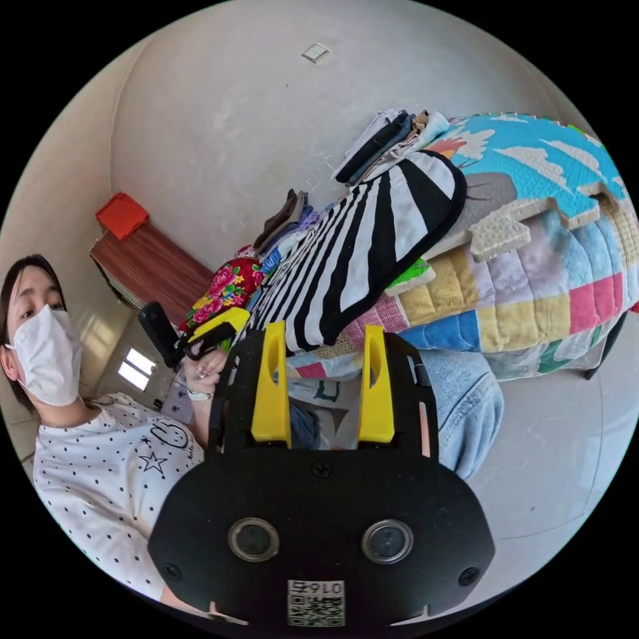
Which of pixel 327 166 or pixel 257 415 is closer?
pixel 257 415

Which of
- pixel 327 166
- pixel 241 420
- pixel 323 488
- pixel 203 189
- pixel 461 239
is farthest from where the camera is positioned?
pixel 203 189

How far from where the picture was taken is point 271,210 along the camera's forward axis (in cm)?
130.0

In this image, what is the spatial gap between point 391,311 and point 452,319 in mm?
80

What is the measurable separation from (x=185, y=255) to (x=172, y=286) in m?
0.42

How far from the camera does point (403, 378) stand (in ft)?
0.26

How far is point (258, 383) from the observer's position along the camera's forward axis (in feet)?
0.25

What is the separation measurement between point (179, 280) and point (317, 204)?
169.5 centimetres

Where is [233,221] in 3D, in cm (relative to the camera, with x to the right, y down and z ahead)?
(-79.7, -95.0, 143.7)

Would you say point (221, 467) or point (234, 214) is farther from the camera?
point (234, 214)

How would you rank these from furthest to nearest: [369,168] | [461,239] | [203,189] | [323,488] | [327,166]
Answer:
[203,189] > [327,166] > [369,168] > [461,239] > [323,488]

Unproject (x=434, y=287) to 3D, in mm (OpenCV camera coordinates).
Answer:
(133, -47, 197)

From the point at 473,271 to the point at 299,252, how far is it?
0.76 metres

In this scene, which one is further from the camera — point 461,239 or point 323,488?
point 461,239

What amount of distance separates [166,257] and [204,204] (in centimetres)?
84.2

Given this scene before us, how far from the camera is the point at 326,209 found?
46.52 inches

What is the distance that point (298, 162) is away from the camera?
0.96 m

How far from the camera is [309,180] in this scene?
1.06m

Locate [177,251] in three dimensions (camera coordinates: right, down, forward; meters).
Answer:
(-1.718, -0.886, 1.738)

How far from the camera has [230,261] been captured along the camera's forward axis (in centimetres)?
150.7

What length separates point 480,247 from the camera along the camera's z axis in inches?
4.97

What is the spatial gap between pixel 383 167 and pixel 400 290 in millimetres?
760

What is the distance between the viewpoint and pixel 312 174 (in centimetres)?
102.5
